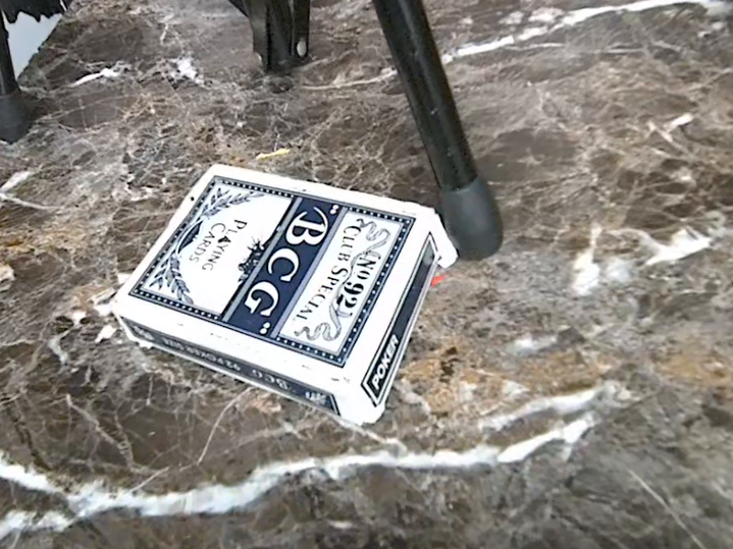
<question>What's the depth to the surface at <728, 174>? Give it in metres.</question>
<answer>The depth is 0.227 metres.</answer>
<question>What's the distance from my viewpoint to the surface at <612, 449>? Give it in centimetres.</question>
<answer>Its depth is about 17.9 centimetres.</answer>
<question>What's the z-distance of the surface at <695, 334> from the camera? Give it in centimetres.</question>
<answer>19.4 centimetres.</answer>
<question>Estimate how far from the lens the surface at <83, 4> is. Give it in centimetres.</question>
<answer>About 39.5 centimetres from the camera.</answer>
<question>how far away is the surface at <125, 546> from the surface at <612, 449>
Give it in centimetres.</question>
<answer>That's roughly 13.2 centimetres.</answer>
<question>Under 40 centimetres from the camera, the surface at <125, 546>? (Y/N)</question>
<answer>Y</answer>
